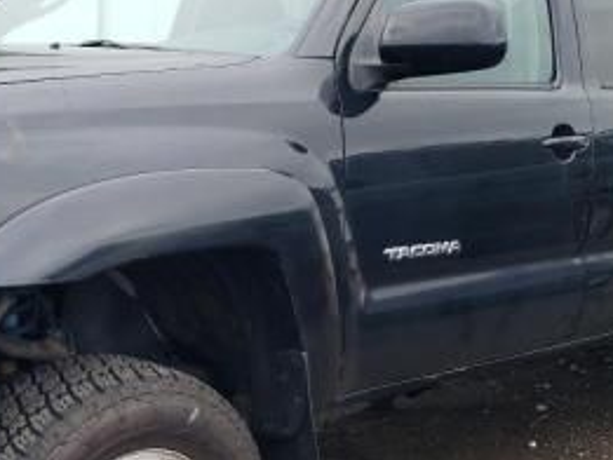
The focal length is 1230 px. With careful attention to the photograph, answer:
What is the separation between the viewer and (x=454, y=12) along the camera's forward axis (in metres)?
2.94

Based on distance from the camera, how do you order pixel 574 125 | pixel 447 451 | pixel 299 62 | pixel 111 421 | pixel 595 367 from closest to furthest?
pixel 111 421, pixel 299 62, pixel 574 125, pixel 447 451, pixel 595 367

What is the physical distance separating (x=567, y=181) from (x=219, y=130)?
1357 millimetres

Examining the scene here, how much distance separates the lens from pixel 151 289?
288cm

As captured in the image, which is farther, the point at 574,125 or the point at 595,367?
the point at 595,367

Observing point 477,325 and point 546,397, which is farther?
point 546,397

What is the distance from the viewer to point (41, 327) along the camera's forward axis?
2.66 metres

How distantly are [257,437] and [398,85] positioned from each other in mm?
963

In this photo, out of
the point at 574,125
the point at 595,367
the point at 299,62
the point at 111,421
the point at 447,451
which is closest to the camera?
the point at 111,421

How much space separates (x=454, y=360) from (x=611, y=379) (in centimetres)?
262

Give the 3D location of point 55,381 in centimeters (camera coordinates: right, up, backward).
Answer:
(-51, -31, -246)

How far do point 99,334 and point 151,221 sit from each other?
0.48 metres

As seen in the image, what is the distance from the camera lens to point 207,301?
2.91 metres

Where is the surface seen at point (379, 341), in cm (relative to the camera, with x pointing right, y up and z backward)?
(18, -28, -313)

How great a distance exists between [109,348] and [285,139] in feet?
2.09

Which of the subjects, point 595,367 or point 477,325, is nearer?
point 477,325

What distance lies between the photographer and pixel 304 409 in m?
2.88

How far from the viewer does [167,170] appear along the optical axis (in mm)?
2561

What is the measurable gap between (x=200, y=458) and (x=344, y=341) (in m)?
0.54

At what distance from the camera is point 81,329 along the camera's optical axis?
2772mm

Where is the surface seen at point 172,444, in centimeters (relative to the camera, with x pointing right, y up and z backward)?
(-28, -46, -257)

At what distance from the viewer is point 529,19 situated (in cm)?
387

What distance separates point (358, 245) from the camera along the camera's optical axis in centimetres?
301
